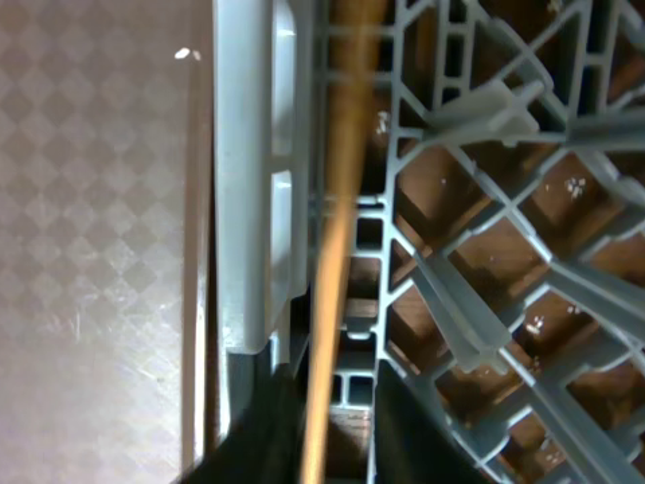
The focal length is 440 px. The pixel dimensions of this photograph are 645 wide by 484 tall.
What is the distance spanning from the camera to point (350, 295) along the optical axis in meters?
0.184

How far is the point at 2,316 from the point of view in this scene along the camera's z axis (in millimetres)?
201

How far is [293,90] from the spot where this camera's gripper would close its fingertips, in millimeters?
75

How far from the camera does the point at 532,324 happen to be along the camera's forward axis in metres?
0.189

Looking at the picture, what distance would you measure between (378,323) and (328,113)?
84mm

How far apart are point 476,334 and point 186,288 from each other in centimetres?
13.0

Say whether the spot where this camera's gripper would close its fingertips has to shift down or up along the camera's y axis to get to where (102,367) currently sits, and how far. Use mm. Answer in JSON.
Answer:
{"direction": "down", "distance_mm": 24}

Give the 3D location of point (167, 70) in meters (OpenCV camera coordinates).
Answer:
(-0.063, -0.069, 0.176)

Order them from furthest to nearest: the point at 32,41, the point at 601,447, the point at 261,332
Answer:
the point at 32,41 → the point at 601,447 → the point at 261,332

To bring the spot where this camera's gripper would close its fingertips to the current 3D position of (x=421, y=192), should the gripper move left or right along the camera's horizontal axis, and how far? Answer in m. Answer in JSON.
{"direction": "right", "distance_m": 0.039}

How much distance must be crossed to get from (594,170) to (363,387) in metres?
0.126

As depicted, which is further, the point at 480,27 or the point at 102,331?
the point at 102,331

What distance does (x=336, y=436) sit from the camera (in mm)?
199

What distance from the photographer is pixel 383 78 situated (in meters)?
0.158

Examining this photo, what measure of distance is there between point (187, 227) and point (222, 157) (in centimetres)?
10.9

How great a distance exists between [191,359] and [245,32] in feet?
0.515

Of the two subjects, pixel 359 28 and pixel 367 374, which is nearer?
pixel 359 28

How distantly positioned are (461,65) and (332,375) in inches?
5.08

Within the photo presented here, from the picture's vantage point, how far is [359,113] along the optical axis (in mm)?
162

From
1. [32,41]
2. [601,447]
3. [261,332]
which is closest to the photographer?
[261,332]

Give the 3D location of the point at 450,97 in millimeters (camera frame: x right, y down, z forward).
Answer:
(47, -53, 160)

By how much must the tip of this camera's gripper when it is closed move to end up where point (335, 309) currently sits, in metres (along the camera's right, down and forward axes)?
(0.005, -0.008, 0.074)

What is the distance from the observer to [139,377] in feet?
0.664

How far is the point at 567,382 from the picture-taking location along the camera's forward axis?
0.178m

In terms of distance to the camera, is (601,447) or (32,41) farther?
(32,41)

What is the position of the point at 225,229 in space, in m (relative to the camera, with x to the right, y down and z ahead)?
(-0.019, -0.003, 0.087)

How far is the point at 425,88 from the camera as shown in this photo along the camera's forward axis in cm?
16.4
